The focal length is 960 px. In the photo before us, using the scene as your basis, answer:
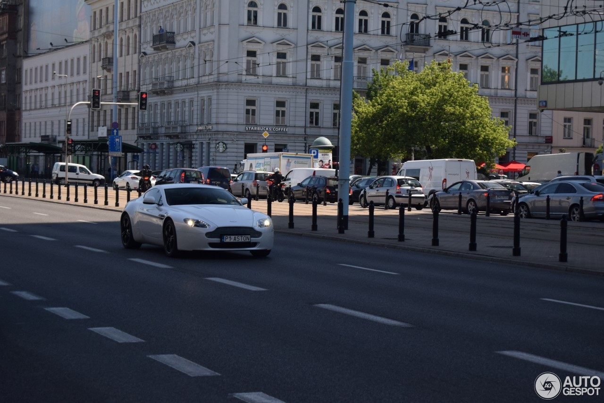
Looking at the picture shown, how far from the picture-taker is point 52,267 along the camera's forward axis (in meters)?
14.7

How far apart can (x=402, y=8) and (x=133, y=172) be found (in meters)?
25.7

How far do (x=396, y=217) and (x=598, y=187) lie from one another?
279 inches

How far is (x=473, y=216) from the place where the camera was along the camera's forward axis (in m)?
19.5

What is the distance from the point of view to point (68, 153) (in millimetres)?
57312

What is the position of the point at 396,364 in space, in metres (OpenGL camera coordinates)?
(0.74, -1.27, -7.51)

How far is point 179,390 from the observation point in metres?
6.52

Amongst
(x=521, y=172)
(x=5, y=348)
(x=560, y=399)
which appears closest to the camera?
(x=560, y=399)

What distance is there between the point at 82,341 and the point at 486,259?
436 inches

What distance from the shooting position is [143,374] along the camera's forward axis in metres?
7.00

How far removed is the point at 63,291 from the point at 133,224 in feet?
20.9

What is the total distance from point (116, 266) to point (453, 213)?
25354mm

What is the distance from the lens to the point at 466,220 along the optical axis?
32.7 metres

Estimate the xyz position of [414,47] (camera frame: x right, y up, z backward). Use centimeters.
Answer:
(932, 1274, -7975)

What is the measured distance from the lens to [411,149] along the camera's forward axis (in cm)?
6538

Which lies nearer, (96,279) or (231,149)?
(96,279)

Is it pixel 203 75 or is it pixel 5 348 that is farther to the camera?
pixel 203 75

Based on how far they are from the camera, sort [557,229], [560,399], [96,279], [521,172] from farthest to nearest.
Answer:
[521,172], [557,229], [96,279], [560,399]

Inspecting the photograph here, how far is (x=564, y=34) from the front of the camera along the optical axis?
41812 mm

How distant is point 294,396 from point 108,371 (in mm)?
1574

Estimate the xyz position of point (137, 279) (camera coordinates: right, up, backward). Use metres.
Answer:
(-2.25, -1.06, -13.16)

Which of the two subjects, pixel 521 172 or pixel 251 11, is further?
pixel 251 11

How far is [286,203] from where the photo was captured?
46219mm
